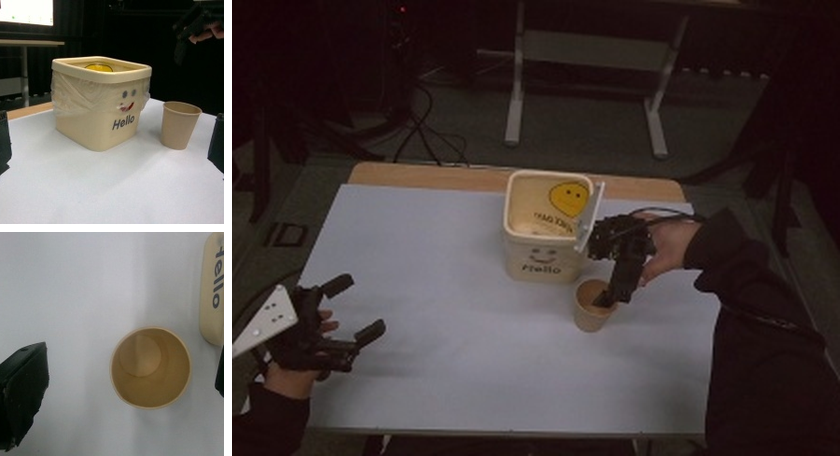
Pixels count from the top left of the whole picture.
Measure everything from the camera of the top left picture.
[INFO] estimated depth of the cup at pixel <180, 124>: 14.8 in.
